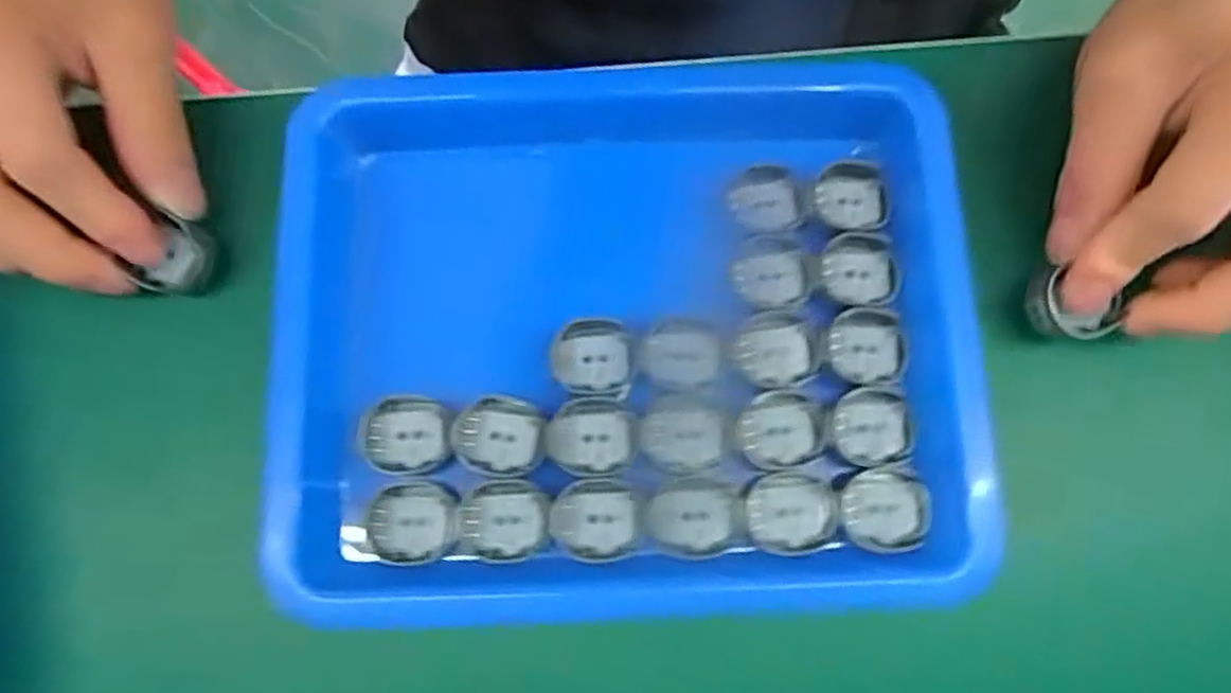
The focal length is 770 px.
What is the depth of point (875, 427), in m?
0.243
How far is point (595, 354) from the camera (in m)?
0.250
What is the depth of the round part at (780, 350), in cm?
25.2
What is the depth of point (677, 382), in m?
0.239
